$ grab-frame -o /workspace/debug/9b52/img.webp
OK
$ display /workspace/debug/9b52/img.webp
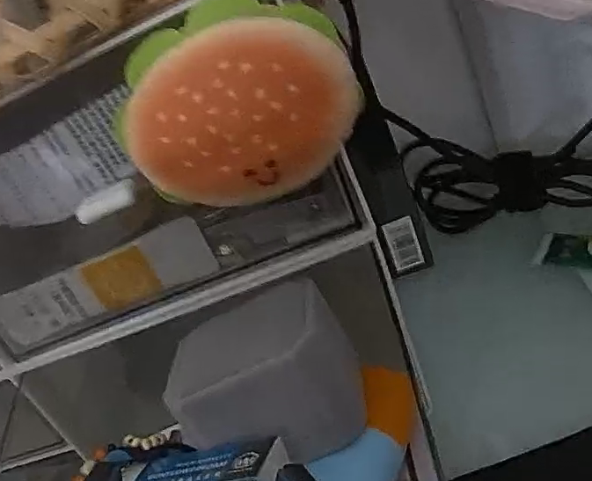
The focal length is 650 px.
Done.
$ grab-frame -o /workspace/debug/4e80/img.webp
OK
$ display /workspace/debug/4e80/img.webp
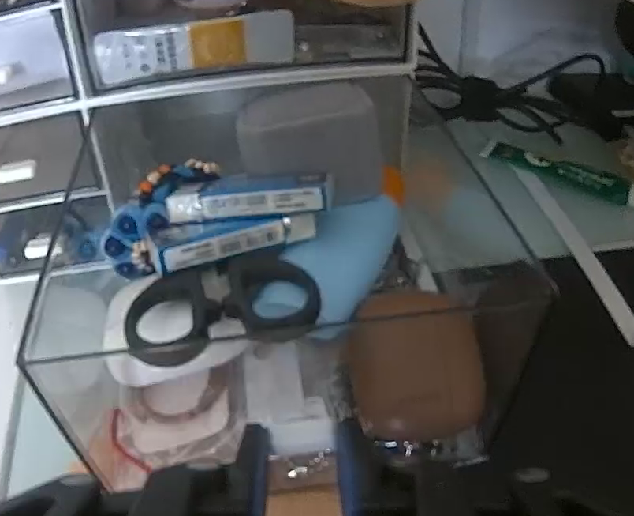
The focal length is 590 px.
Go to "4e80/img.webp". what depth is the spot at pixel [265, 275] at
Roughly 19.7 cm.
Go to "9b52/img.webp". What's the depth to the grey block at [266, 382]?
The depth is 18.8 cm.
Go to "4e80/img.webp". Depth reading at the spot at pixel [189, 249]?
It's about 19.9 cm away.
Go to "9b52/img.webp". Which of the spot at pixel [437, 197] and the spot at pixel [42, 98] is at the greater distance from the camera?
The spot at pixel [437, 197], by depth.
